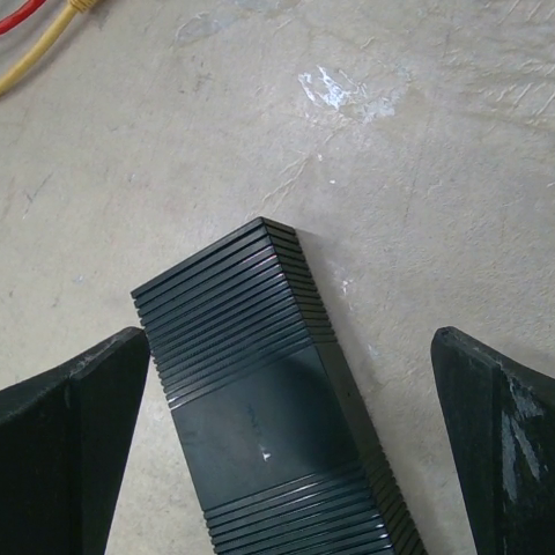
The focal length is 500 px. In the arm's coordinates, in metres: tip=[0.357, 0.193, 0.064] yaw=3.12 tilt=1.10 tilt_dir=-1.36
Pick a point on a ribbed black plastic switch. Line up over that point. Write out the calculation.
Ribbed black plastic switch: pixel (294, 480)
Spot straight below the gripper: (316, 376)
Offset right in the image ~ -0.010 m
Offset up in the image ~ -0.033 m
Image right, in the arm's axes = (cos(yaw), sin(yaw)) = (cos(3.12), sin(3.12)) = (-1.000, 0.022)
Image up, in the arm's axes = (-sin(yaw), cos(yaw)) = (-0.022, -1.000)
Move = offset right * image right + offset up * image up = -0.010 * (-1.000, 0.022) + (-0.033) * (-0.022, -1.000) = (0.011, 0.033) m
Target = tip + move = (0.357, 0.193) + (0.011, 0.033) = (0.368, 0.226) m
Distance to move = sqrt(0.011**2 + 0.033**2) = 0.035 m
Lined up before the move (within 0.02 m)? 0.035 >= 0.02, so no
